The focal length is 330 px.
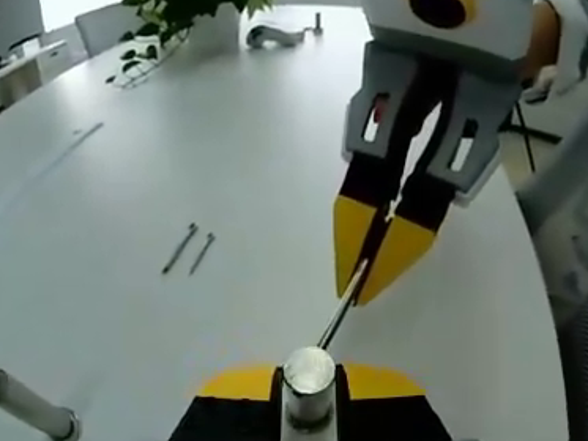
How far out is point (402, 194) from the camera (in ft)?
0.467

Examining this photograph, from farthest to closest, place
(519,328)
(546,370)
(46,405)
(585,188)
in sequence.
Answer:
(585,188) > (519,328) > (546,370) > (46,405)

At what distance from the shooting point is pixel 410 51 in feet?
0.462

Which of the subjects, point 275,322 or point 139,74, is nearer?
point 275,322

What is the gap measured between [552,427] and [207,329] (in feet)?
0.749

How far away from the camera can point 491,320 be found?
18.9 centimetres

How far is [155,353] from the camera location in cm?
18.3

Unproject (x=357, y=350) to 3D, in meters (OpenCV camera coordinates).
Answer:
(0.037, 0.077, 0.184)

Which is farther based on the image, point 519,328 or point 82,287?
point 82,287

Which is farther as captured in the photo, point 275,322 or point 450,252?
point 450,252

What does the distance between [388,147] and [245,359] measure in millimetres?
140

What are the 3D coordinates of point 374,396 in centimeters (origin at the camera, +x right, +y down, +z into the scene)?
(2.3, 5.0, 8.4)

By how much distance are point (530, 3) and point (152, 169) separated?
35.5cm

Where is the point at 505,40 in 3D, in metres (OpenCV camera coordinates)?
(0.084, -0.072, 0.099)

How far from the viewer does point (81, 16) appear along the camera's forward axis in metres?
1.076

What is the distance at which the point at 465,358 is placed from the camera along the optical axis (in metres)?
0.172

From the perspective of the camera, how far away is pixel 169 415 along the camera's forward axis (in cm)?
15.4

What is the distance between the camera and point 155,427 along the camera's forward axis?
0.147m

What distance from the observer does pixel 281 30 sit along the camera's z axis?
0.730 meters

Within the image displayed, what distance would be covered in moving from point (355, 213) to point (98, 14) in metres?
1.678

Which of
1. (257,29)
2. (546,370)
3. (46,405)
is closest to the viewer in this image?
(46,405)

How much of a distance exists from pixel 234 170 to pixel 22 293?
0.238m

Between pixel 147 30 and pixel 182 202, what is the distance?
54.8cm
